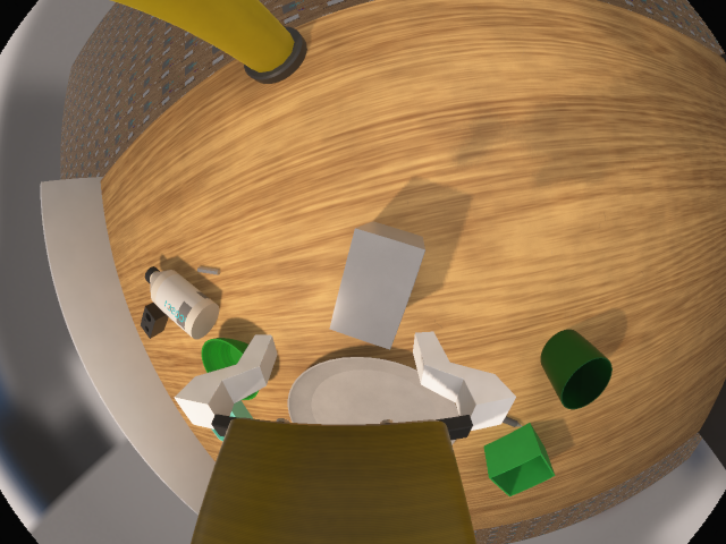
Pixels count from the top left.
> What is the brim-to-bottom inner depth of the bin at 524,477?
Approximately 2.7 in
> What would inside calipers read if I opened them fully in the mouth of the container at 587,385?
Approximately 3.0 in
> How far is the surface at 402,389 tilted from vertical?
Approximately 90 degrees
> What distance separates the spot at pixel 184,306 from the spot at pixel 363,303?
Approximately 11.0 in
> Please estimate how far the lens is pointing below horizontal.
Approximately 71 degrees
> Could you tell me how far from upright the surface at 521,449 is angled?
Approximately 0 degrees
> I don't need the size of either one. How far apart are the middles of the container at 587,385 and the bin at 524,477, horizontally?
Approximately 8.3 in
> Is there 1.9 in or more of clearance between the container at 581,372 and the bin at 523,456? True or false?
True
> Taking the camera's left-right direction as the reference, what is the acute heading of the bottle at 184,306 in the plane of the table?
Approximately 27 degrees
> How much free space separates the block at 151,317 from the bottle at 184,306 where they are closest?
Approximately 2.0 in
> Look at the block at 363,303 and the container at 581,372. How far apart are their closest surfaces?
Approximately 8.3 in
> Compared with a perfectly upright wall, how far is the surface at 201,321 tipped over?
Approximately 1 degree
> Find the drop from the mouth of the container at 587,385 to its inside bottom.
Approximately 3.1 in
